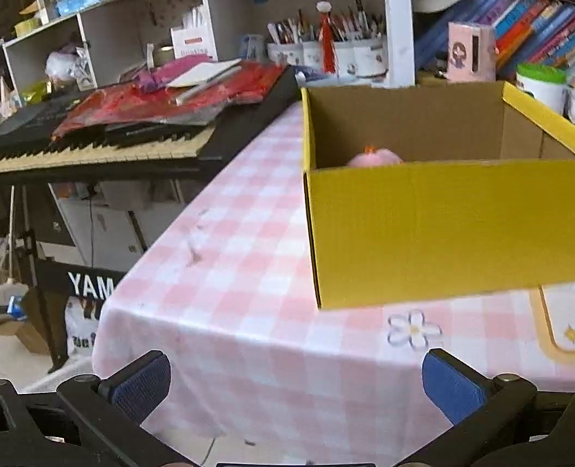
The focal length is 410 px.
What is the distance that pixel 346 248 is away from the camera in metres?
0.280

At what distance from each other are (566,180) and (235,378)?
31.1 centimetres

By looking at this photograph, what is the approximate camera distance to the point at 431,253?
28.0 centimetres

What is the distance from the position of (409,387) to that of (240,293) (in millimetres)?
160

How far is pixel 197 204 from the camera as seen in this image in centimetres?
48.7

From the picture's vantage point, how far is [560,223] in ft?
0.853

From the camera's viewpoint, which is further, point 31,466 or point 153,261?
point 153,261

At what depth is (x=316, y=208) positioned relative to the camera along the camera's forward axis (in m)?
0.262

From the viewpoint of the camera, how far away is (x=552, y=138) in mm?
324

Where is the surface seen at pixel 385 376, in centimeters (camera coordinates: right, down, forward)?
(7.0, 10.3, 27.5)

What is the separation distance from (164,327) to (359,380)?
168mm

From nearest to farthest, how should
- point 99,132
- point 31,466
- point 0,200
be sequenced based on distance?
point 31,466
point 99,132
point 0,200

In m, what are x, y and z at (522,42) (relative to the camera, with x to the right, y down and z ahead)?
(0.472, -0.396, 0.661)

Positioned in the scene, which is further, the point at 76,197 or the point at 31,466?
the point at 76,197

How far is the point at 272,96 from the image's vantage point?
71.2cm

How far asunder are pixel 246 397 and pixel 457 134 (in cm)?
37.4

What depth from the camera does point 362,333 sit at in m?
0.292

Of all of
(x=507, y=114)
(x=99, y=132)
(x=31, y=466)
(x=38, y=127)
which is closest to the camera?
(x=31, y=466)

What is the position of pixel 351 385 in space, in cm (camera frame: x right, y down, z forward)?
(4.9, 11.5, 29.1)

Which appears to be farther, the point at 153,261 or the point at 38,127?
the point at 38,127

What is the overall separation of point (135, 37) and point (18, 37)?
0.407 metres

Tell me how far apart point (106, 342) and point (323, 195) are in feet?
0.906

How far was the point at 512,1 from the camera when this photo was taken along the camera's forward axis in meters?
0.629
